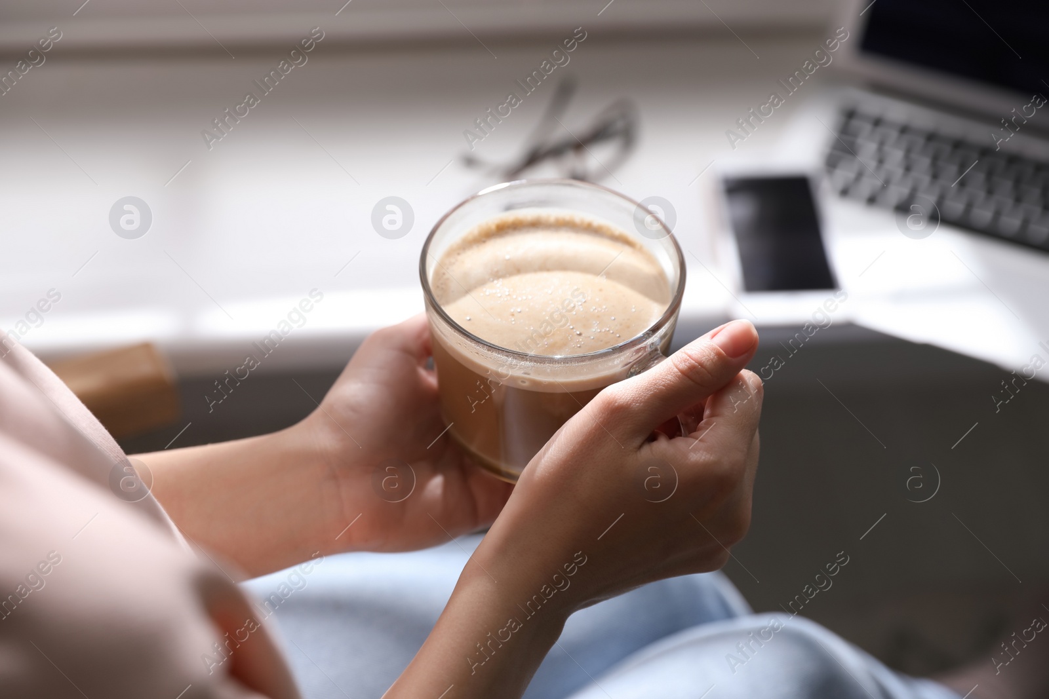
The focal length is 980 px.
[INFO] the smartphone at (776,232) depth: 537 millimetres
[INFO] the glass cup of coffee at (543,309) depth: 369 millimetres
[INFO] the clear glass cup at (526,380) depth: 359 millimetres
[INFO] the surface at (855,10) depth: 577 millimetres
